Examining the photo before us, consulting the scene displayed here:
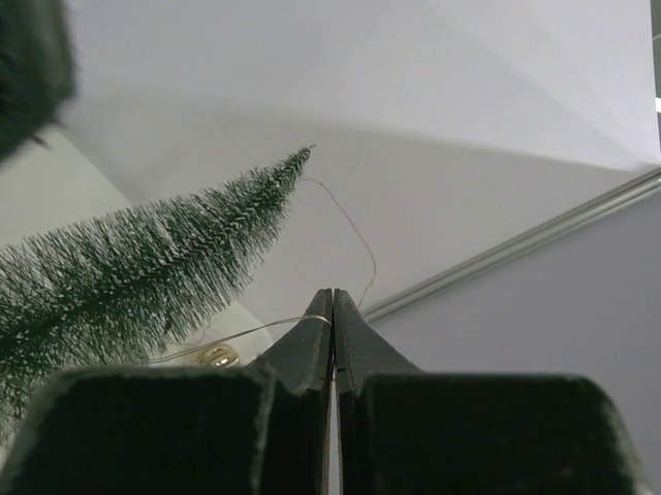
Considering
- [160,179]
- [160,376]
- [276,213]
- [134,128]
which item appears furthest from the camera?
[160,179]

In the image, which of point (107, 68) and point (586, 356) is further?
point (586, 356)

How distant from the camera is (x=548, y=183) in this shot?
0.826m

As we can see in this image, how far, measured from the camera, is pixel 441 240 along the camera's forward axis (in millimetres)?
884

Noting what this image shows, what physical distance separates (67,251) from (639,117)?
0.940 m

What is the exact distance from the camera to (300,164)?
31.9cm

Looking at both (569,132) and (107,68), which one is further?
(569,132)

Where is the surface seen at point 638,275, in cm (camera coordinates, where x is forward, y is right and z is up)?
(74.4, 56.6, -4.8)

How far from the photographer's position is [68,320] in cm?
25.6

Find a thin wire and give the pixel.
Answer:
(349, 219)

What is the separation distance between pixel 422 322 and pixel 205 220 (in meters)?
0.713

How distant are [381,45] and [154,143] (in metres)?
0.422

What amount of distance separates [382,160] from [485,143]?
0.199m

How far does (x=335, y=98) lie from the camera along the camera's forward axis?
0.690m

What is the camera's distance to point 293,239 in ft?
2.765

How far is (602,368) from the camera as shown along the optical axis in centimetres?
66.3

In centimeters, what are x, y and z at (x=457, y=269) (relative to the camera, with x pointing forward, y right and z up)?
(92.4, 27.9, -4.5)

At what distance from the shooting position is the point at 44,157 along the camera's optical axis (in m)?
0.594
